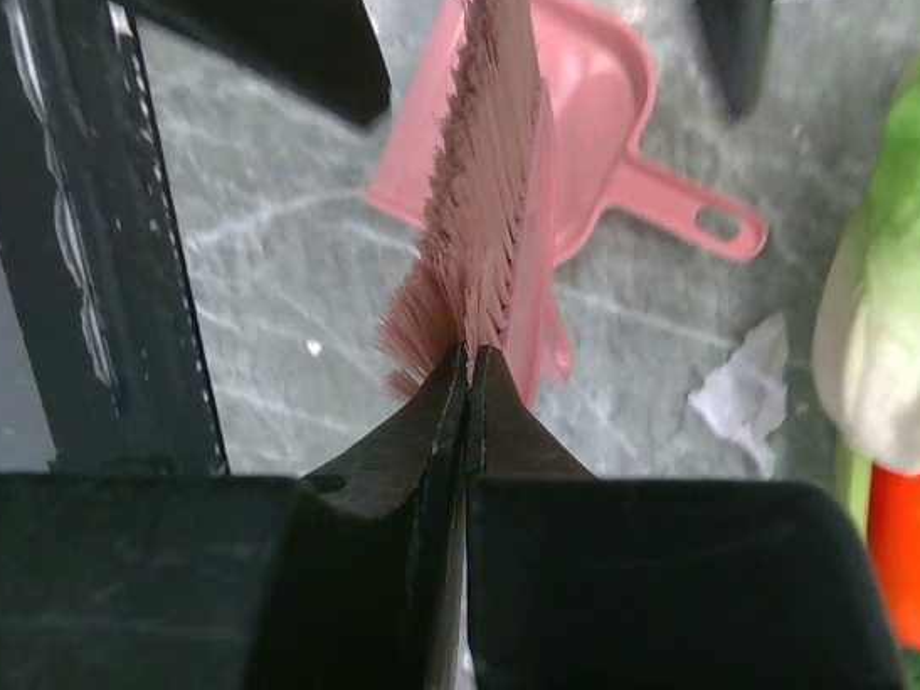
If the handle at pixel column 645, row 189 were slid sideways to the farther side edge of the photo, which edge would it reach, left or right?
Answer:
left
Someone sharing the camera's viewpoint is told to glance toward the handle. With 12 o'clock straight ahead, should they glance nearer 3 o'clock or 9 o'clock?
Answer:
3 o'clock
